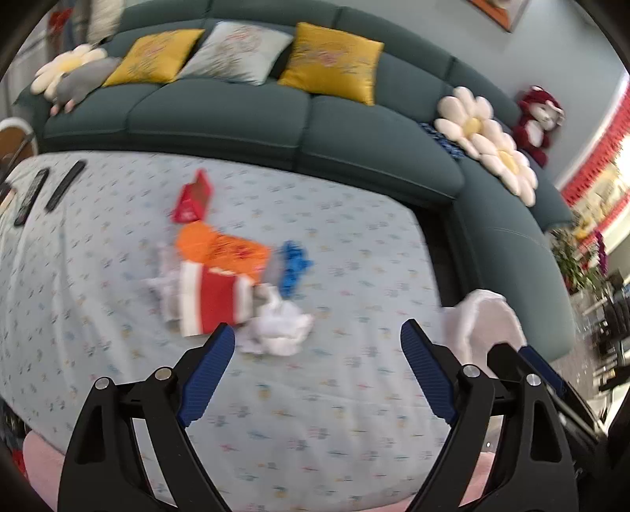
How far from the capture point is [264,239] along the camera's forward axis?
0.372 m

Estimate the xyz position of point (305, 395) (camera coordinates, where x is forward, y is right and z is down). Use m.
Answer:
(0.260, -0.012, 0.170)

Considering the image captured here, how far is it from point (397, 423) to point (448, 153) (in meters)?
1.107

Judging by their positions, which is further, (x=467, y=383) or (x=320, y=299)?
(x=320, y=299)

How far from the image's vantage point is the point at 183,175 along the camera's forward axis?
1.306 ft

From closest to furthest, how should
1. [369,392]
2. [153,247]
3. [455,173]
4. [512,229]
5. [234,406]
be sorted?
1. [234,406]
2. [369,392]
3. [153,247]
4. [512,229]
5. [455,173]

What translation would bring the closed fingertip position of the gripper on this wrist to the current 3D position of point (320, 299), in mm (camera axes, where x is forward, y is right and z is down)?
(210, 7, 26)

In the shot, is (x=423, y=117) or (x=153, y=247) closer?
(x=153, y=247)

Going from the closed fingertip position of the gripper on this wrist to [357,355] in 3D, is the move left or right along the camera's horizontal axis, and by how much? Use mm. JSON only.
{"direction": "right", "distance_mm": 57}

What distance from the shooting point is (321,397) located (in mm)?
263

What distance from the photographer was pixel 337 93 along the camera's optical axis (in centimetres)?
91.7

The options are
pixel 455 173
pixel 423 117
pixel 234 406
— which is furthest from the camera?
pixel 423 117

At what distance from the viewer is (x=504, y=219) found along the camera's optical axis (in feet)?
2.501

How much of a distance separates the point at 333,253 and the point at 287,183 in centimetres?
17.2

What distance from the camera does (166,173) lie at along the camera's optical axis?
0.390 metres

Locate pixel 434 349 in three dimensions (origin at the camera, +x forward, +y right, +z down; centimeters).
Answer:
(8.7, 4.9, 3.9)

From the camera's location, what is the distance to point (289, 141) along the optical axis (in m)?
0.756

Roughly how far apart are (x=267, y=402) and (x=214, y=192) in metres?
0.347

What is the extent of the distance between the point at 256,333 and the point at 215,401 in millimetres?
100

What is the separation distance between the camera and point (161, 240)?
31.6 cm

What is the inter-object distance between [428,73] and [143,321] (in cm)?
162.8

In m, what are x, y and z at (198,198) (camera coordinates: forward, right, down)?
(0.343, -0.184, -0.091)

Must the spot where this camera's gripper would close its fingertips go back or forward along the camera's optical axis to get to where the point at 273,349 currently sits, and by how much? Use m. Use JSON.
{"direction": "forward", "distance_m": 0.139}

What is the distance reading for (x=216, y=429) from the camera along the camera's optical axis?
20.8cm

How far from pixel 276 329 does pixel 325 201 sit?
0.892 feet

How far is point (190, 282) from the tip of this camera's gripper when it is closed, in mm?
183

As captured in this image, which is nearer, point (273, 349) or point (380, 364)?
point (273, 349)
